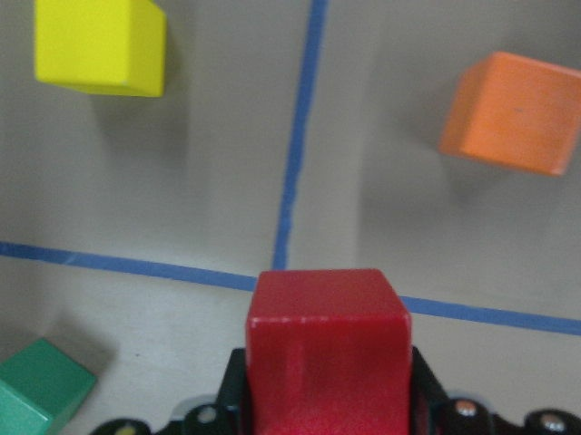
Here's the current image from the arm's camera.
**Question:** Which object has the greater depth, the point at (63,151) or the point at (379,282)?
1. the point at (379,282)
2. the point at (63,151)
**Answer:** 2

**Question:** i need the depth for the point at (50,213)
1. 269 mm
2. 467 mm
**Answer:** 1

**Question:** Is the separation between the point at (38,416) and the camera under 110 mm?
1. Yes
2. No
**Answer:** 2

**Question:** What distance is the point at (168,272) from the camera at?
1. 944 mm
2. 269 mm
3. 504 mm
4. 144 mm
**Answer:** 2

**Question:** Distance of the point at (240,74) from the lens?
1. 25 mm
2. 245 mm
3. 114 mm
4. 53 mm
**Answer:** 2

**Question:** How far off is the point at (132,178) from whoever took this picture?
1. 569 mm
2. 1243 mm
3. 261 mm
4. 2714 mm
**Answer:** 3

